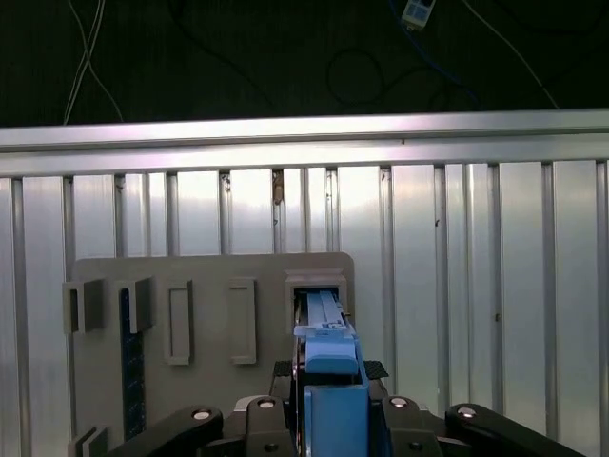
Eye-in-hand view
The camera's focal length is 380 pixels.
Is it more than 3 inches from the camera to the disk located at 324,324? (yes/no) yes
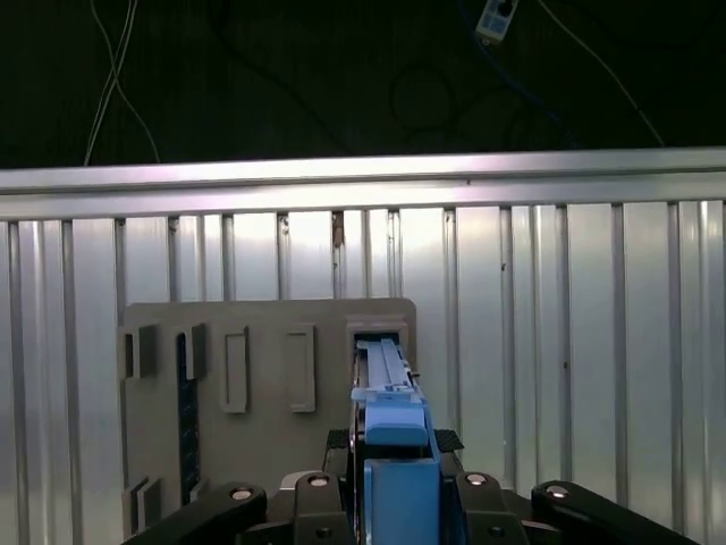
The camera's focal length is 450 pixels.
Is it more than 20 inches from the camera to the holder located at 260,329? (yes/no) no
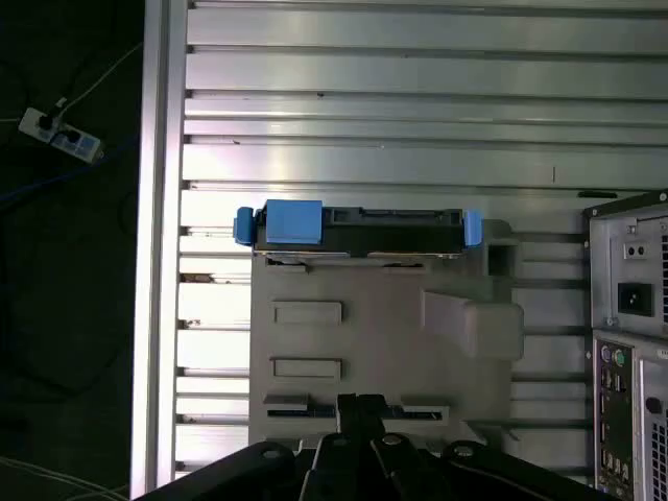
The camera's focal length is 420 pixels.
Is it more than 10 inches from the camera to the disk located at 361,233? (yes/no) no
